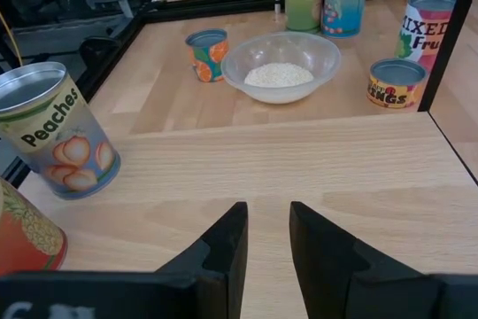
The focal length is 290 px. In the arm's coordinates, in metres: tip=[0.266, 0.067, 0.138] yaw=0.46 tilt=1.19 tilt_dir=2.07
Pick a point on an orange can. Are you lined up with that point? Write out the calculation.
Orange can: pixel (11, 240)
Going straight down, the gripper lands at: (277, 310)
Gap right in the image ≈ -0.160 m
Gap up in the image ≈ 0.031 m
Image right, in the arm's axes = (cos(yaw), sin(yaw)) = (cos(0.46), sin(0.46)) = (0.896, 0.444)
Image up, in the arm's axes = (-sin(yaw), cos(yaw)) = (-0.444, 0.896)
Move = gap right × image right + gap up × image up = -0.160 × (0.896, 0.444) + 0.031 × (-0.444, 0.896) = (-0.157, -0.043) m
Goal = tip + move = (0.266, 0.067) + (-0.157, -0.043) = (0.109, 0.024) m
Distance to move = √((-0.157)² + (-0.043)²) = 0.163 m
Lined up (within 0.02 m)? 0.163 ≥ 0.02, so no
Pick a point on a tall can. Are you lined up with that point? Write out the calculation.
Tall can: pixel (30, 103)
Going straight down, the gripper lands at: (277, 310)
Gap right in the image ≈ -0.154 m
Gap up in the image ≈ 0.103 m
Image right, in the arm's axes = (cos(yaw), sin(yaw)) = (cos(0.46), sin(0.46)) = (0.896, 0.444)
Image up, in the arm's axes = (-sin(yaw), cos(yaw)) = (-0.444, 0.896)
Move = gap right × image right + gap up × image up = -0.154 × (0.896, 0.444) + 0.103 × (-0.444, 0.896) = (-0.184, 0.024) m
Goal = tip + move = (0.266, 0.067) + (-0.184, 0.024) = (0.082, 0.091) m
Distance to move = √((-0.184)² + 0.024²) = 0.186 m
Lined up (within 0.02 m)? 0.186 ≥ 0.02, so no
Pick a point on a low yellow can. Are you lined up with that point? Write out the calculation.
Low yellow can: pixel (398, 74)
Going straight down, the gripper lands at: (277, 310)
Gap right in the image ≈ 0.176 m
Gap up in the image ≈ 0.265 m
Image right, in the arm's axes = (cos(yaw), sin(yaw)) = (cos(0.46), sin(0.46)) = (0.896, 0.444)
Image up, in the arm's axes = (-sin(yaw), cos(yaw)) = (-0.444, 0.896)
Move = gap right × image right + gap up × image up = 0.176 × (0.896, 0.444) + 0.265 × (-0.444, 0.896) = (0.040, 0.316) m
Goal = tip + move = (0.266, 0.067) + (0.040, 0.316) = (0.306, 0.383) m
Distance to move = √(0.040² + 0.316²) = 0.319 m
Lined up (within 0.02 m)? 0.319 ≥ 0.02, so no
